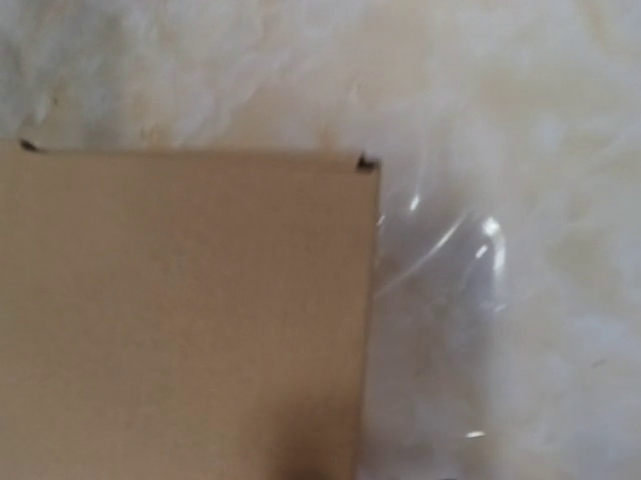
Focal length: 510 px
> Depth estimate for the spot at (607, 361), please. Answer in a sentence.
The estimated depth of the spot at (607, 361) from the camera is 16.0 centimeters.
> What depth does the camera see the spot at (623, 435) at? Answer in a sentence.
Along the camera's viewing axis, the spot at (623, 435) is 15.3 centimeters out.
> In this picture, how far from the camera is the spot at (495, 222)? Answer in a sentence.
Measured from the camera, the spot at (495, 222) is 17.8 centimeters away.
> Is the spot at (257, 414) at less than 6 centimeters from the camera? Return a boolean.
false
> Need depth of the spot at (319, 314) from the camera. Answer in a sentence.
The spot at (319, 314) lies at roughly 11.8 centimeters from the camera.
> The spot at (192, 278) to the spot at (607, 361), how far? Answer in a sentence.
The distance from the spot at (192, 278) to the spot at (607, 361) is 14.0 centimeters.
